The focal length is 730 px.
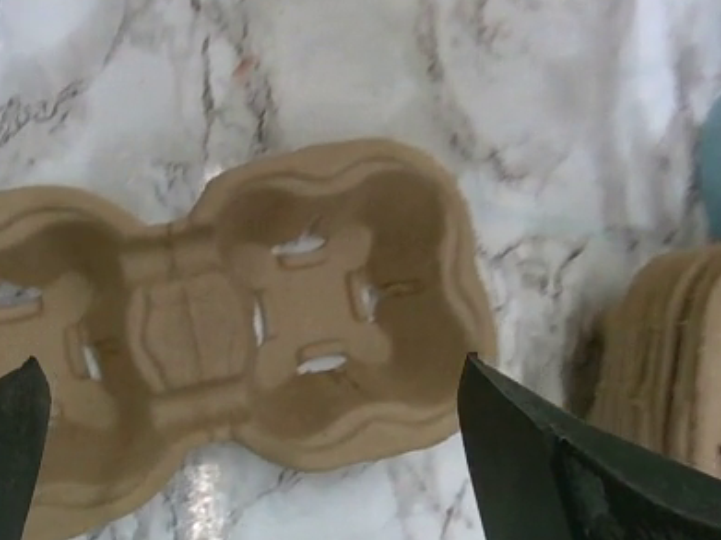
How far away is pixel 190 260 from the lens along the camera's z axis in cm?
22.5

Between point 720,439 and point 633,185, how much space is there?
13.8 centimetres

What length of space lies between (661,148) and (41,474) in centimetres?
29.3

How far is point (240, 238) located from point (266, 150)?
4.0 cm

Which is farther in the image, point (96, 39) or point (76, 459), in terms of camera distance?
point (96, 39)

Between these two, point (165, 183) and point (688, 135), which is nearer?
point (165, 183)

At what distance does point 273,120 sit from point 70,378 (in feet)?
0.41

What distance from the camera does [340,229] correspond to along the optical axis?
28.1 centimetres

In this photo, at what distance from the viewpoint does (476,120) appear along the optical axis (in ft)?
1.02

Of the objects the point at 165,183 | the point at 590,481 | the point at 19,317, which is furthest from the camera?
the point at 165,183

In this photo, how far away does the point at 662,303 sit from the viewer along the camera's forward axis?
10.22 inches

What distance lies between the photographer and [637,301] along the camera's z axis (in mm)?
273

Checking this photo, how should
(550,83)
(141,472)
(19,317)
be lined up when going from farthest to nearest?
(550,83), (19,317), (141,472)

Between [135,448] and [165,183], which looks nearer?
[135,448]

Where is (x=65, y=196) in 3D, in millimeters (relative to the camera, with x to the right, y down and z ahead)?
(-89, -22, 210)

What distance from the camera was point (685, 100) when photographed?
0.35m

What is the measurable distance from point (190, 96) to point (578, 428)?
0.681 ft

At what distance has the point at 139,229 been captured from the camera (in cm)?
21.9

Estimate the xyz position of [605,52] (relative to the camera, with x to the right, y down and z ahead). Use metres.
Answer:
(0.109, -0.097, 0.339)

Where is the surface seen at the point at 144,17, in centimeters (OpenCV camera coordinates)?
(-8.1, -9.5, 26.7)

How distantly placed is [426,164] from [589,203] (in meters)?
0.11

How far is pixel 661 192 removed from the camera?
0.34 metres

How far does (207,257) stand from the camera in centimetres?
22.9
